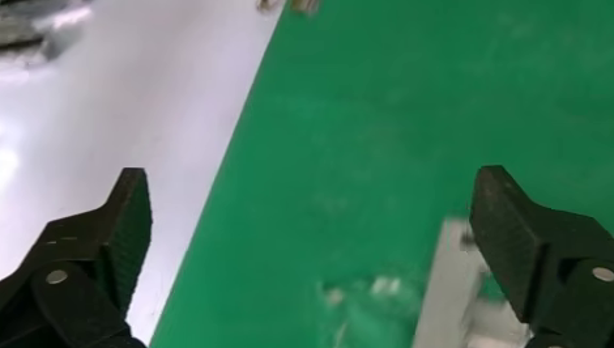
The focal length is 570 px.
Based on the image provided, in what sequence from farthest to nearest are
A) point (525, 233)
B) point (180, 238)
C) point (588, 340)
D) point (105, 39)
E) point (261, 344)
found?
point (105, 39) > point (180, 238) > point (261, 344) > point (525, 233) > point (588, 340)

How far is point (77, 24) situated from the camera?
0.573 metres

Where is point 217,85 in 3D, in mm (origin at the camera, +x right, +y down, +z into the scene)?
(-77, -75, 479)

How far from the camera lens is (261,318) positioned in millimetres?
269

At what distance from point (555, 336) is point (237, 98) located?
15.55 inches

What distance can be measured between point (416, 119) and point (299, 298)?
111 mm

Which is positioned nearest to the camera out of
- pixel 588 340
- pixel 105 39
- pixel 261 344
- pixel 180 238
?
pixel 588 340

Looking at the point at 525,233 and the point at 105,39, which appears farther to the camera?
the point at 105,39

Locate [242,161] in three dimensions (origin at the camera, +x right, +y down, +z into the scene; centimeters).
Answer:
(-3.6, -0.7, 31.4)

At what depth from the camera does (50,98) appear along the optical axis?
0.526 m

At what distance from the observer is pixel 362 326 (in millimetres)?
256

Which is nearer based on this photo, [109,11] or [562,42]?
[562,42]

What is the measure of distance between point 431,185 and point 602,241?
15.7 centimetres

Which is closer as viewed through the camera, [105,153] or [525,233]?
[525,233]

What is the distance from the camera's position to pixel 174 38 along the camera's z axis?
1.717 feet

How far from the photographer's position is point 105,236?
12.3cm

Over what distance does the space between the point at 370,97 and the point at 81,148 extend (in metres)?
0.286

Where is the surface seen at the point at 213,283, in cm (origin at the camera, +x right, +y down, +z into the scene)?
(-4.7, 5.4, 28.2)

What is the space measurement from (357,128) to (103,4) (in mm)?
393

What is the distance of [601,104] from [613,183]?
0.142ft

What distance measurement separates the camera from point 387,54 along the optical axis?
32.8 cm

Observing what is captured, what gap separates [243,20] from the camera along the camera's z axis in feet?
1.678

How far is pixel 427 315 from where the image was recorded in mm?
249
